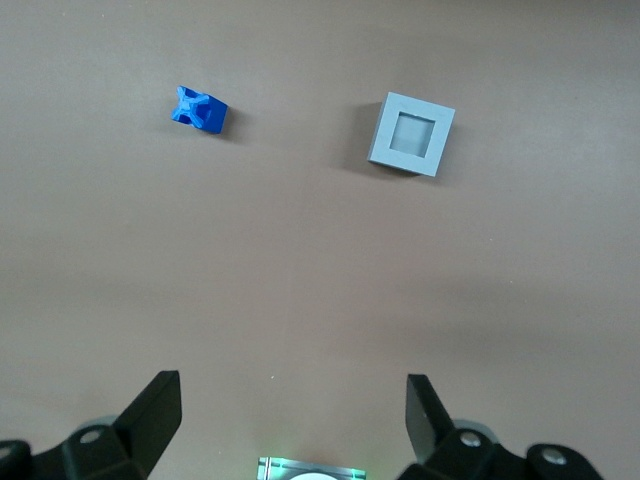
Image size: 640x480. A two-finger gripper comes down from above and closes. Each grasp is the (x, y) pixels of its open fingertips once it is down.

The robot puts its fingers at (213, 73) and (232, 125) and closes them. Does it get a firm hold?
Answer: No

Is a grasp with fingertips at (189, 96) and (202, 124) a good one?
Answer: No

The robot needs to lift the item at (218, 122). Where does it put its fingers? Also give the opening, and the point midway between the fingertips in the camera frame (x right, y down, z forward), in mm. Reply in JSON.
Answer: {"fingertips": [[186, 79], [210, 138]], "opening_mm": 83, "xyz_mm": [-171, -178, 521]}

